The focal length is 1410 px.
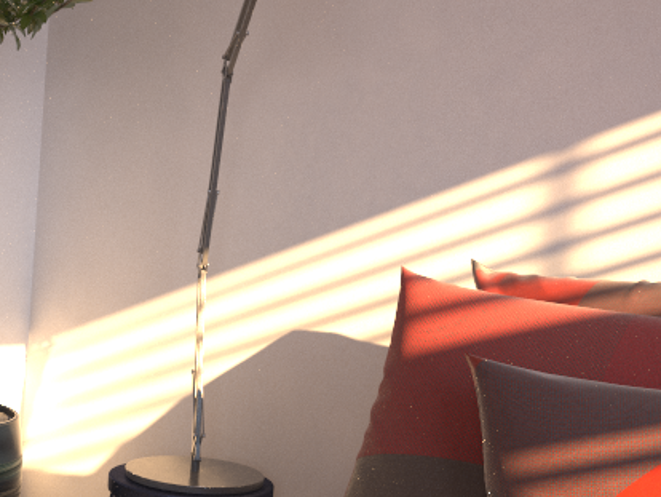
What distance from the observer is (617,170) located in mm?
2548

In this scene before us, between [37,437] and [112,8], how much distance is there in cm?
110

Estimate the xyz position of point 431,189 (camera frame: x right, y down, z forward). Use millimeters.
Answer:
(193, -114, 2796)

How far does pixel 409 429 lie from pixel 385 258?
3.00ft

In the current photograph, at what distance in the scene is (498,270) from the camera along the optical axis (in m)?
2.52

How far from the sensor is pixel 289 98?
9.95 feet

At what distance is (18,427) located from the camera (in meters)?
2.95

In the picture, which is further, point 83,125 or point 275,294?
point 83,125

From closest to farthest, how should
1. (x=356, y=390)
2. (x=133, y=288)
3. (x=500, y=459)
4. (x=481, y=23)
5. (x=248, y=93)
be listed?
(x=500, y=459) → (x=481, y=23) → (x=356, y=390) → (x=248, y=93) → (x=133, y=288)

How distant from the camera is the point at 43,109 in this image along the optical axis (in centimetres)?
357

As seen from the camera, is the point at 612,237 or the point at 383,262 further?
the point at 383,262

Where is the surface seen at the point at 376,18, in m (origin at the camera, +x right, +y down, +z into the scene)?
(0.09, -0.46, 2.89)

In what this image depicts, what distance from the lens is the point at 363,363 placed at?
9.50ft

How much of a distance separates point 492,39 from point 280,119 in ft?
1.77

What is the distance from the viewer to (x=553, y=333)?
1.99 m

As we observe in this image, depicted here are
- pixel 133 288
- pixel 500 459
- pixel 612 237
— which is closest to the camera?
pixel 500 459

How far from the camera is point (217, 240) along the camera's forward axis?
3164 mm

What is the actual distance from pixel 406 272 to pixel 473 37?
70cm

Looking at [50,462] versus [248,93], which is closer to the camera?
[248,93]

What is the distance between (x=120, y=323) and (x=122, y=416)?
0.22m

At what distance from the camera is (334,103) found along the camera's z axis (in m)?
2.95

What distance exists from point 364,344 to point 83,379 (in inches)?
35.0

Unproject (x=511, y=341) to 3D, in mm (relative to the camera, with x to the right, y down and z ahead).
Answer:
(248, 129, 2002)
